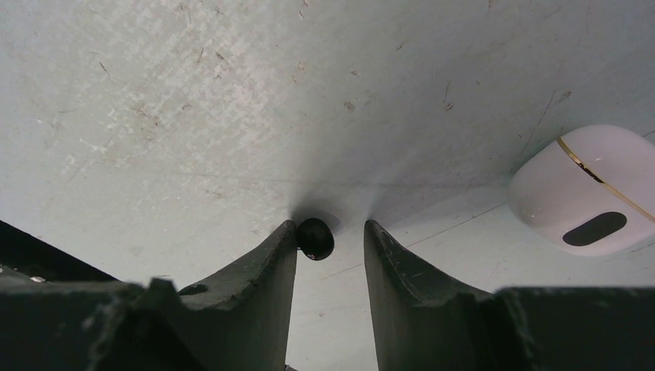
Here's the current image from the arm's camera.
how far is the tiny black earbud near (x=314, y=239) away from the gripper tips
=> 9 millimeters
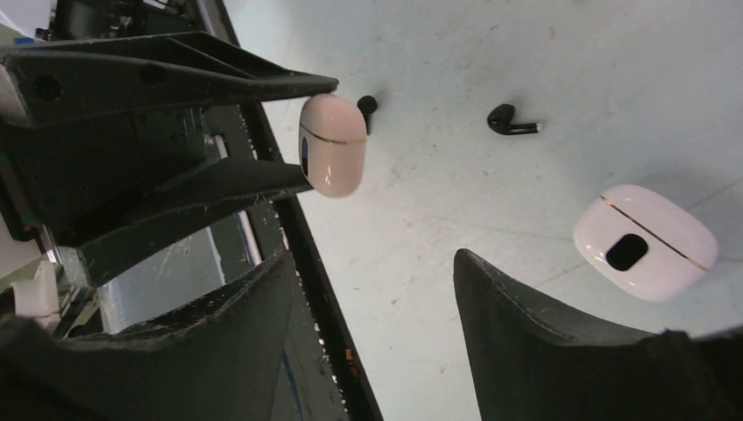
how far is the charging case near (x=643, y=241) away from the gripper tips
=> 126 millimeters
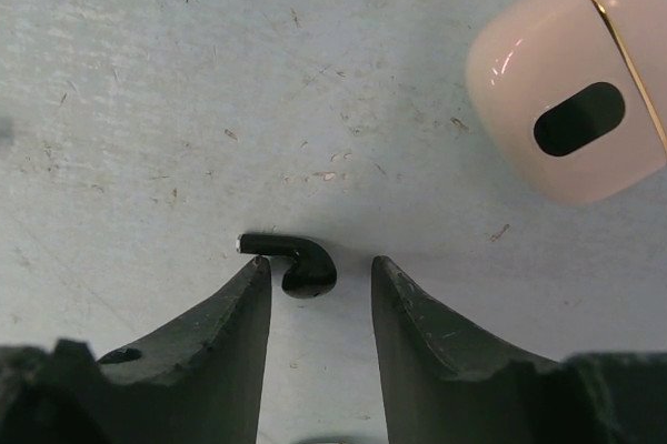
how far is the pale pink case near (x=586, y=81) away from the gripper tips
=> 87 millimeters
